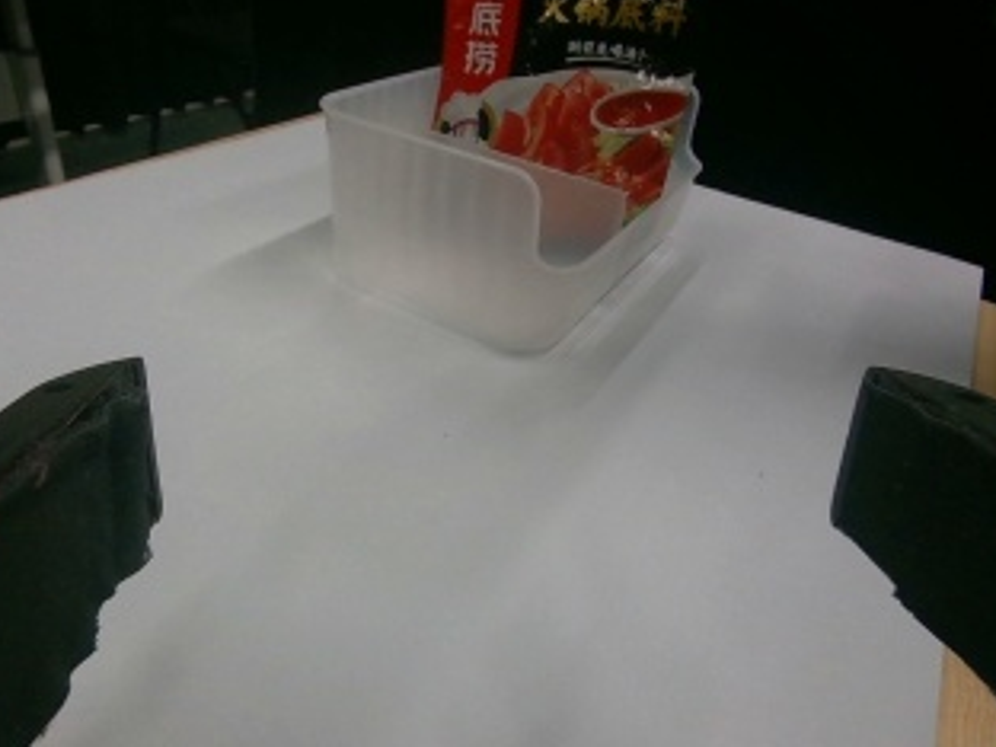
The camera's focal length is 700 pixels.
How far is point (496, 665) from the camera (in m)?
0.203
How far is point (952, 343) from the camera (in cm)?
39.1
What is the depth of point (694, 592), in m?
0.232
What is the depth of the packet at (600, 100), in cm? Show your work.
Actual size ≈ 14.0 cm
Edge pixels: (438, 100), (691, 100)
Size in the image = 691 − 438 = 253 px
Depth = focal length × actual size / size in the image = 700 × 14.0 / 253 = 38.7 cm
